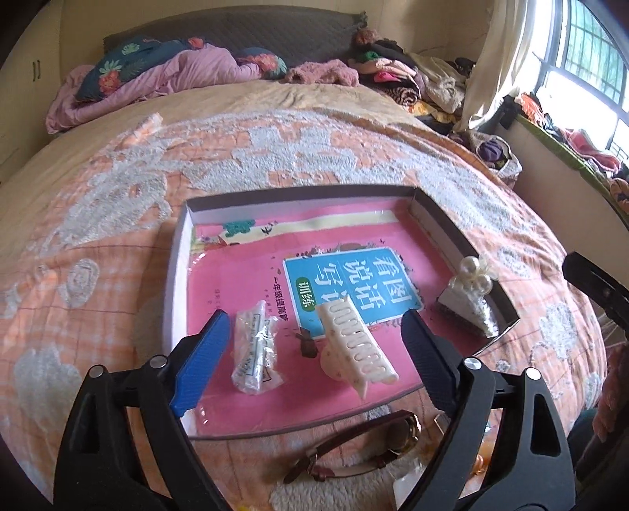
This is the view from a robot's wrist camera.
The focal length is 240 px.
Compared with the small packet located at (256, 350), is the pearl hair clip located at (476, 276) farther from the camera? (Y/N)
Y
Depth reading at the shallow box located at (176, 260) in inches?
about 7.4 in
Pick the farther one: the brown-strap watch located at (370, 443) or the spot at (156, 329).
the spot at (156, 329)
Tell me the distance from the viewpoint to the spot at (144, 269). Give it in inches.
about 8.0 in
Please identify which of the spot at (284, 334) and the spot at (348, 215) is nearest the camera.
the spot at (284, 334)
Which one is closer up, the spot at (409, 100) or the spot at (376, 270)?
the spot at (376, 270)
